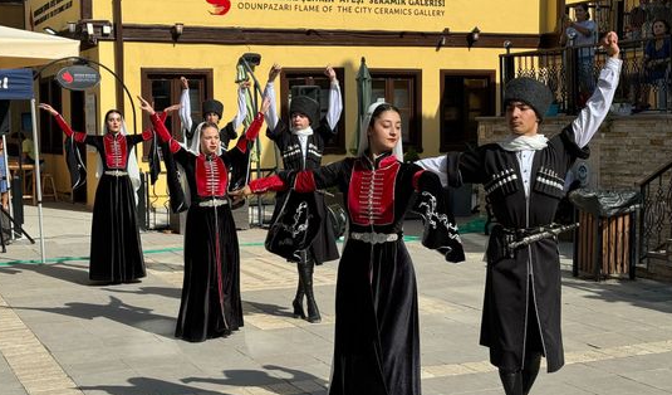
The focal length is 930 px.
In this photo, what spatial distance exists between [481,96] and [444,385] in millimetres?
15278

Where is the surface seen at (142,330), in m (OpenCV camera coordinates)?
(-1.70, 1.16, 8.17)

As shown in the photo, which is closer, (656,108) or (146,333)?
(146,333)

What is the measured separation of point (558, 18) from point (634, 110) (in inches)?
319

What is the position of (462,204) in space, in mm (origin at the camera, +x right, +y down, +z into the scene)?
(2325, 126, 17128)

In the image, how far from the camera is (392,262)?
198 inches

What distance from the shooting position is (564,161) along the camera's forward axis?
16.9 feet

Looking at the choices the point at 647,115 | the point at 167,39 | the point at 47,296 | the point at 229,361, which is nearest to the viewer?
the point at 229,361

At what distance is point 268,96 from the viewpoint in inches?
336

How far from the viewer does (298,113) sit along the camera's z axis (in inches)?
337

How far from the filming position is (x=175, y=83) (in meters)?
18.3

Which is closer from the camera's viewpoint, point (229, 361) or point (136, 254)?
point (229, 361)

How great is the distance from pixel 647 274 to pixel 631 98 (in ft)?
14.0

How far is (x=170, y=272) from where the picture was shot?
11431 millimetres

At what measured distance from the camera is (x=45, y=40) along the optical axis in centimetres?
1247

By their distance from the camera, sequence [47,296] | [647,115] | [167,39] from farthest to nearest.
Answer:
[167,39]
[647,115]
[47,296]

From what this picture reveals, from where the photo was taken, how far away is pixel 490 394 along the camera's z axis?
609 centimetres

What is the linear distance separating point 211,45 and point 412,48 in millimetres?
4433

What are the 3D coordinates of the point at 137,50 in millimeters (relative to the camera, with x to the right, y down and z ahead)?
(-3801, -2802, 17781)

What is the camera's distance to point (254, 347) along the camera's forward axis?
294 inches

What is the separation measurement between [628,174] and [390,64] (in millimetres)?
7547

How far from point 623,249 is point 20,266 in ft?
24.3

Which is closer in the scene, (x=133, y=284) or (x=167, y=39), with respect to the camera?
(x=133, y=284)
